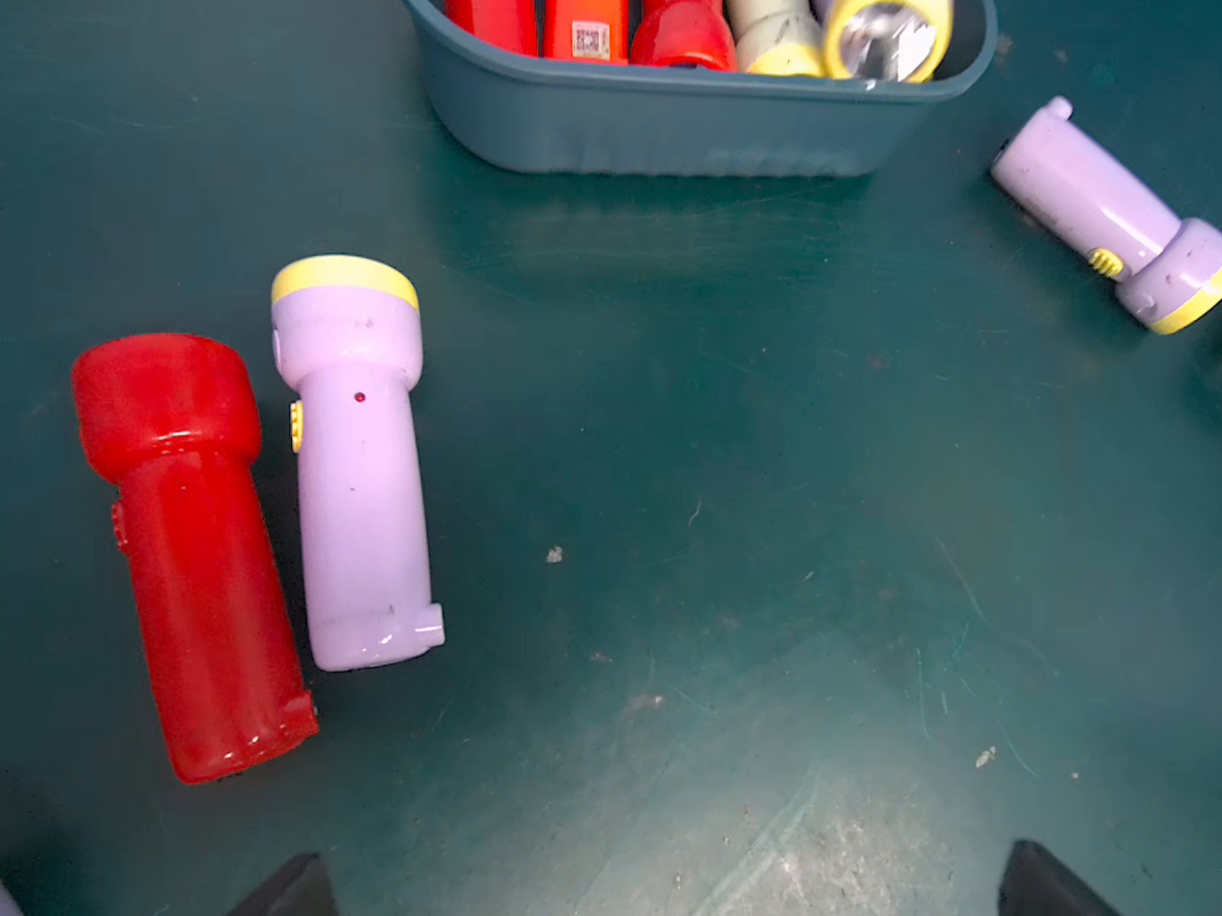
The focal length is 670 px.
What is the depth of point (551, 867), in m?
0.218
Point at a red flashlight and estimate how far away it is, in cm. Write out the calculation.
Position in the image: (162, 389)
Edge pixels: (146, 336), (258, 762)
Apparent size = √((258 − 146)² + (762 − 336)²) = 440 px
Actual size ≈ 11.5 cm
Distance from the camera = focal length × actual size ÷ apparent size = 670 × 11.5 ÷ 440 = 17.5 cm
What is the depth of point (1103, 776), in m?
0.274
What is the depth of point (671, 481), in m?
0.260
